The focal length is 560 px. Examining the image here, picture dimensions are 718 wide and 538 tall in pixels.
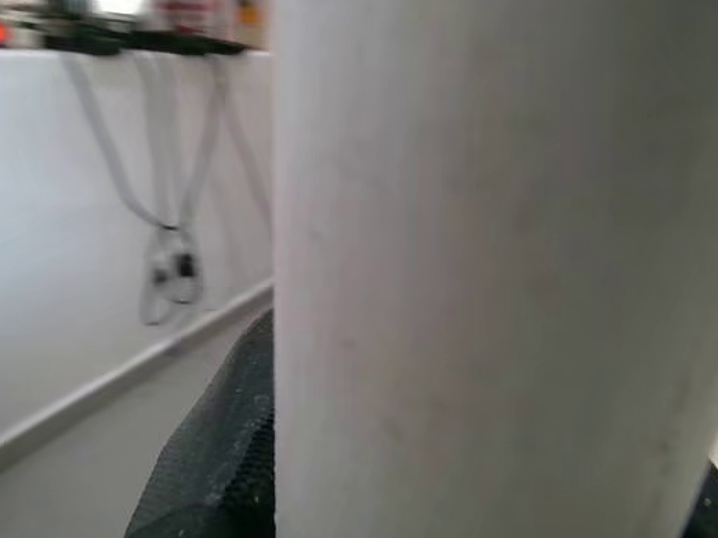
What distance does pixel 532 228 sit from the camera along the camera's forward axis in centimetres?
5.4

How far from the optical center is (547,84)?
0.050 m

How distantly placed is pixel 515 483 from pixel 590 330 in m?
0.020

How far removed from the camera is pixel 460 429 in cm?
6.2

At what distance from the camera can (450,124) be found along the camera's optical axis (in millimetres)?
52

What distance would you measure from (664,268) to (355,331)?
32 mm

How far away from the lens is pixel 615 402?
0.194ft

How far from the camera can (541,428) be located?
2.39 inches

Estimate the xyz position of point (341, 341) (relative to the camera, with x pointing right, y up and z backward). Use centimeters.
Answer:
(-0.2, -0.8, -6.2)

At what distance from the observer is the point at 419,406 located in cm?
6.1

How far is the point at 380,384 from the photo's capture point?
61mm

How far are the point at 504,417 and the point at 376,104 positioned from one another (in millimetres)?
36

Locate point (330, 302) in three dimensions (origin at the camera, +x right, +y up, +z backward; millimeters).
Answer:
(-3, -4, -61)

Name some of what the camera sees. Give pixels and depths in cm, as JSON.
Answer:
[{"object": "leg", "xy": [511, 265], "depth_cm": 5.5}]
